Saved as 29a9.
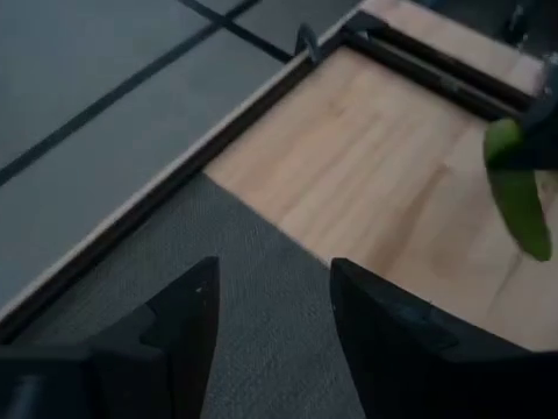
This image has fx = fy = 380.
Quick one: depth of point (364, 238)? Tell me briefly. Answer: The camera depth at point (364, 238) is 49.3 centimeters.
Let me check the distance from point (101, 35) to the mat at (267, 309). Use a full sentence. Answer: Measured in 3D, the distance from point (101, 35) to the mat at (267, 309) is 200.7 centimeters.
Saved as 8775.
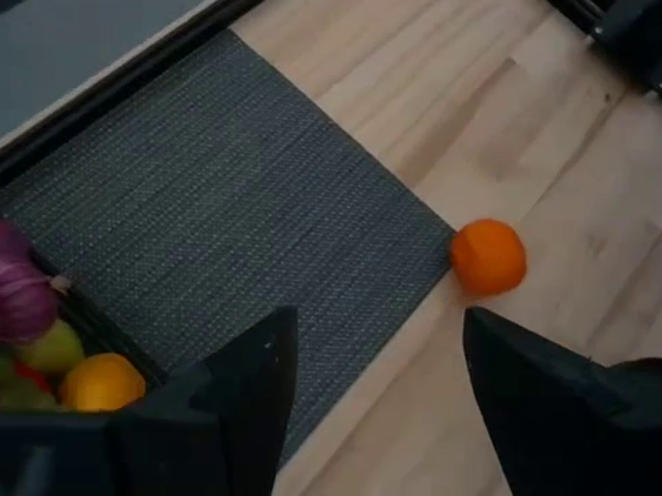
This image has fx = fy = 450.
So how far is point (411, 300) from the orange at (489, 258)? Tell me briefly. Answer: Point (411, 300) and the orange at (489, 258) are 8.9 centimeters apart.
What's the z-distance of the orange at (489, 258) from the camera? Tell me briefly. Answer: The orange at (489, 258) is at a depth of 40.6 centimeters.
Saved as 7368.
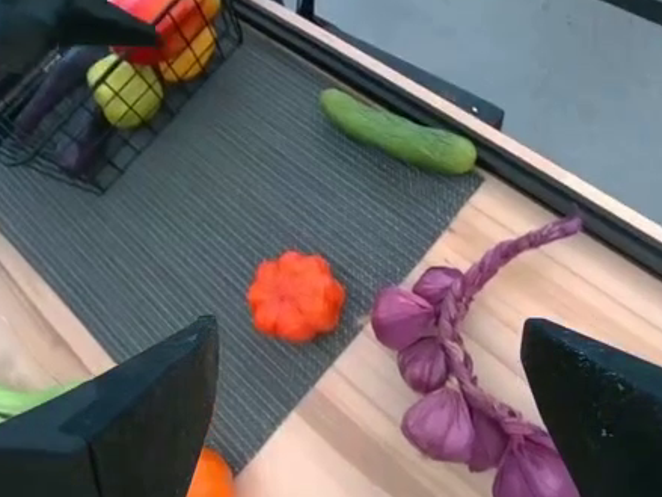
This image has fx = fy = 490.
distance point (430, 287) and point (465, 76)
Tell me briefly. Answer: Point (430, 287) and point (465, 76) are 124.7 centimeters apart.
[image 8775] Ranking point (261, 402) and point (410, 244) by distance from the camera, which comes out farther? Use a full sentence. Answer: Comparing point (410, 244) and point (261, 402), the more distant object is point (410, 244).
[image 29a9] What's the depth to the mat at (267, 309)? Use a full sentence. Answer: The mat at (267, 309) lies at roughly 43.8 centimeters from the camera.
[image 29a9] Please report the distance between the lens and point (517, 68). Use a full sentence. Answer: The estimated depth of point (517, 68) from the camera is 67.4 centimeters.
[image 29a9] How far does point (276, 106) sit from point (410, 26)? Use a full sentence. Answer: The actual distance between point (410, 26) and point (276, 106) is close to 32.3 centimeters.
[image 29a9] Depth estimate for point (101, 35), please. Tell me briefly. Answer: Measured from the camera, point (101, 35) is 189.7 centimeters away.
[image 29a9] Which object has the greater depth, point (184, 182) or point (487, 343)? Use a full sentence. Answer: Of point (184, 182) and point (487, 343), the more distant from the viewpoint is point (184, 182).
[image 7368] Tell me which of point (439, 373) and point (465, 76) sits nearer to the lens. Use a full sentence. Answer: Of point (439, 373) and point (465, 76), the lower depth value goes to point (439, 373).
